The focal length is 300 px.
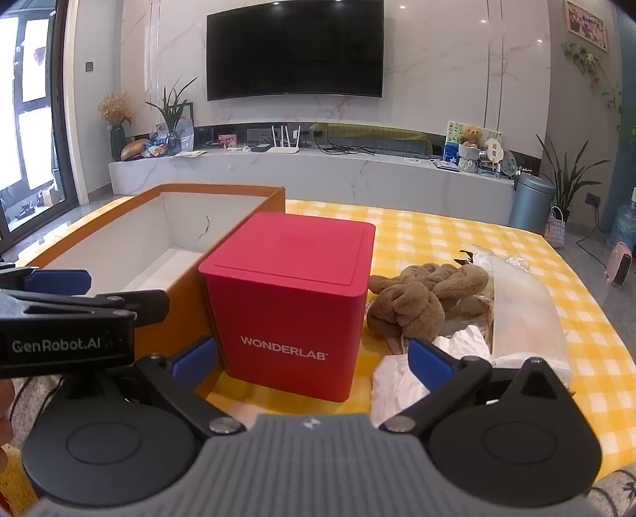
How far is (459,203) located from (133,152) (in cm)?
243.8

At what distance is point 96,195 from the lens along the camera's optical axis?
2.115 metres

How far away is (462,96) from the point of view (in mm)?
1476

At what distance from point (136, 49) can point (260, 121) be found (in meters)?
1.432

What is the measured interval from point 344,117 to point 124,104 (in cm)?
186.4

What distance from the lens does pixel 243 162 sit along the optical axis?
1.808 metres

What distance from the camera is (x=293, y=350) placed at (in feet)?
0.699

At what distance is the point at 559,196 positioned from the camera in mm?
1438

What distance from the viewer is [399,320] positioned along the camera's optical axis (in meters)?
0.258

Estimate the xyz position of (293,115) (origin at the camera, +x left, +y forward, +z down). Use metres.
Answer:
(0.138, 1.813, -1.039)

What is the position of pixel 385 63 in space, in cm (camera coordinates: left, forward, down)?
(-45.1, 149.3, -128.9)

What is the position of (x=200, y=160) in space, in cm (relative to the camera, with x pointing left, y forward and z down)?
(78.4, 186.6, -75.3)

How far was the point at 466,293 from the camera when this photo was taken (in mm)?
263

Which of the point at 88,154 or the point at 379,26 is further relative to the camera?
the point at 88,154

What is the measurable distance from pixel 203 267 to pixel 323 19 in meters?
1.905

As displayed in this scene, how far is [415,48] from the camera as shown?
1391 mm

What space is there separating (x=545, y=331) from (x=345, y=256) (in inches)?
7.95

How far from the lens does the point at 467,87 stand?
56.46 inches

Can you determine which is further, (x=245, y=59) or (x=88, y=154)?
(x=88, y=154)

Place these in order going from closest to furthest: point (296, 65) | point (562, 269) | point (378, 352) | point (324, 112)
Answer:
point (378, 352)
point (562, 269)
point (296, 65)
point (324, 112)

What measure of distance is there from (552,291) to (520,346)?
268mm

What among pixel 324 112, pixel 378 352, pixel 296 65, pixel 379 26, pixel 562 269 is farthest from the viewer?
pixel 324 112

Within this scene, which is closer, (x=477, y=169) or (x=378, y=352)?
(x=378, y=352)
